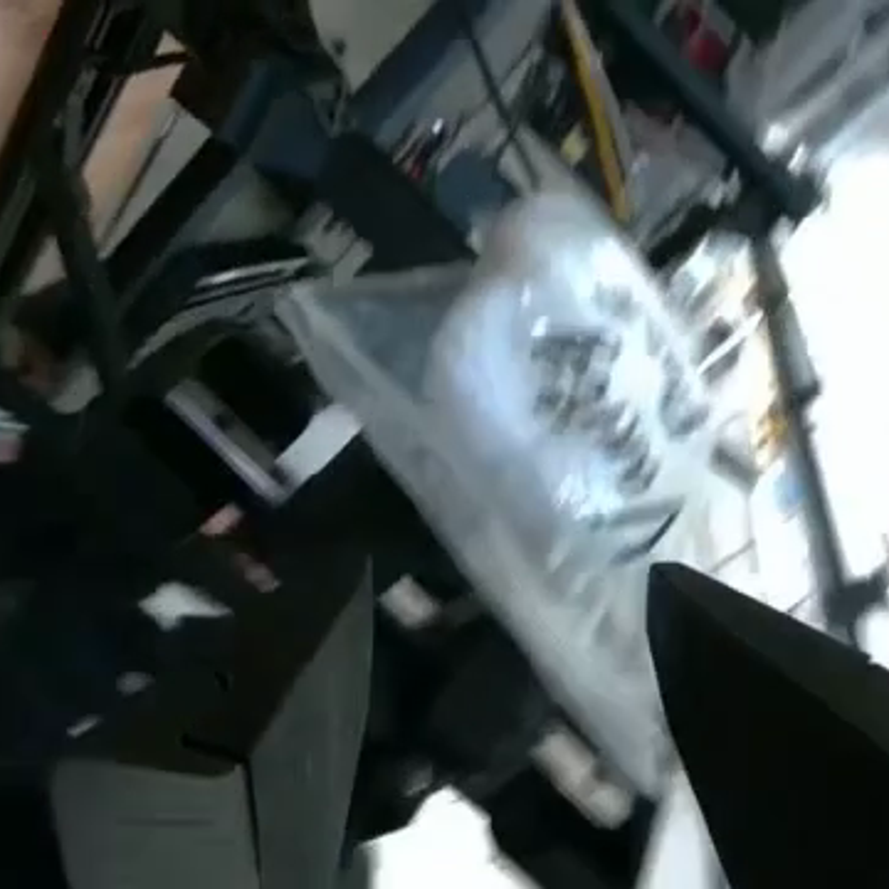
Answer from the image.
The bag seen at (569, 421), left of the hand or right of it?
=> Right.
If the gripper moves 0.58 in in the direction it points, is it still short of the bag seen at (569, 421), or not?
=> Yes.
